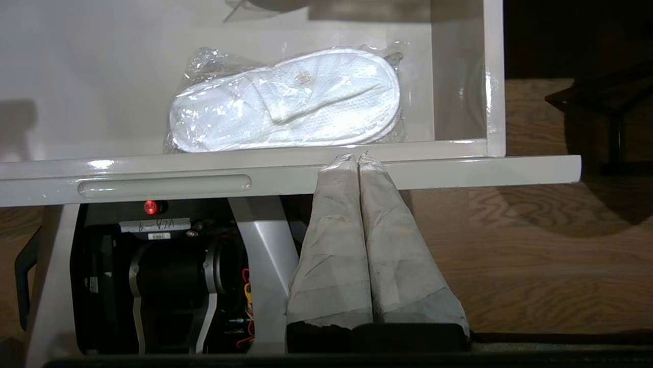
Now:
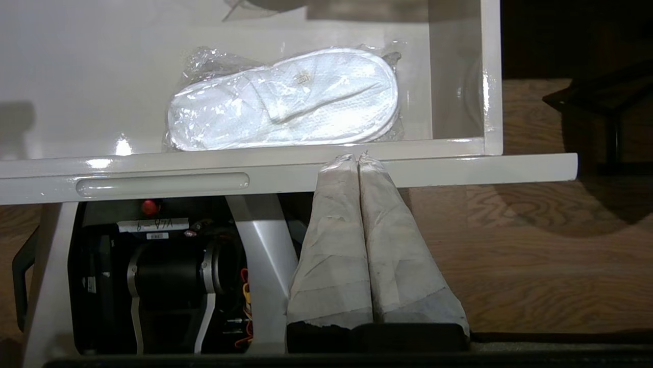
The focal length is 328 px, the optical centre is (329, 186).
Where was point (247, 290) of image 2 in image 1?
[248, 290]
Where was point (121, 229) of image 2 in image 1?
[123, 229]
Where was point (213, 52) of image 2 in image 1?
[215, 53]
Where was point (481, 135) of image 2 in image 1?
[484, 136]
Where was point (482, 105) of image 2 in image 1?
[484, 106]
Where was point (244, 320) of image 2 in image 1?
[245, 320]
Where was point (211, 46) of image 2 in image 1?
[212, 47]
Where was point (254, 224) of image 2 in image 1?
[255, 224]
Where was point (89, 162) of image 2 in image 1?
[90, 164]
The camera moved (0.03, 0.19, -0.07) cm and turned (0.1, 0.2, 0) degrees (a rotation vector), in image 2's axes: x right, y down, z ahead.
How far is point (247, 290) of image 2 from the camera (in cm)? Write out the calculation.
Same point in image 1: (248, 290)
Lens distortion: small
Corrected for the turn = (248, 290) rotated by (-0.1, -0.2, 0) degrees = (247, 291)
Disparity in y = 291 - 290 = 1 px, too small to triangulate
Depth by eye: about 59.8 cm
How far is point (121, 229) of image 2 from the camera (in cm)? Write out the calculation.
Same point in image 1: (123, 229)
Lens distortion: small
Corrected for the turn = (123, 229) rotated by (-0.1, -0.2, 0) degrees = (121, 230)
Disparity in y = 230 - 229 = 1 px, too small to triangulate
Depth by eye: about 58.0 cm
